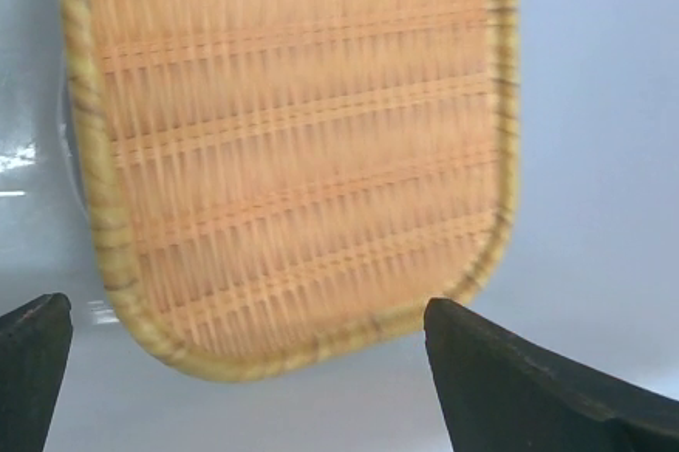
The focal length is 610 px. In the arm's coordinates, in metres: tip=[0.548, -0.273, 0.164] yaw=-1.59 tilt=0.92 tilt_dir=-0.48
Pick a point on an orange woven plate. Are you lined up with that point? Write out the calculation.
Orange woven plate: at (293, 47)
Going straight down, the gripper lands at: (145, 274)
Gap right in the picture ~ 0.060 m
Gap up in the picture ~ 0.085 m
Picture right, in the arm's axes = (cos(yaw), sin(yaw)) = (cos(-1.59), sin(-1.59)) = (-0.019, -1.000)
Picture up, in the arm's axes = (-sin(yaw), cos(yaw)) = (1.000, -0.019)
Move = gap right * picture right + gap up * picture up = 0.060 * (-0.019, -1.000) + 0.085 * (1.000, -0.019) = (0.084, -0.062) m
Goal = tip + move = (0.548, -0.273) + (0.084, -0.062) = (0.632, -0.335) m
Length of the move = sqrt(0.084**2 + (-0.062)**2) = 0.104 m
Lined up (within 0.02 m)? 0.104 >= 0.02, so no
